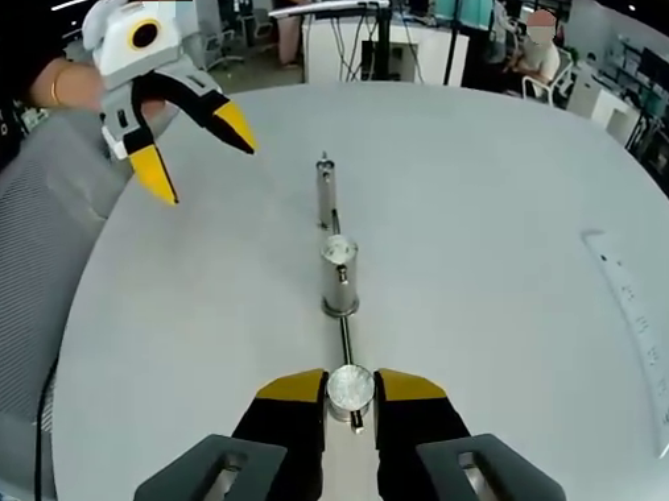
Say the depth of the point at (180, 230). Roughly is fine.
around 25 cm
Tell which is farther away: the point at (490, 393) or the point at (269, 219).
the point at (269, 219)
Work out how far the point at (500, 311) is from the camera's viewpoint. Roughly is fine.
around 19 cm
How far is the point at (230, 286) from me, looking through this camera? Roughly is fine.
around 21 cm
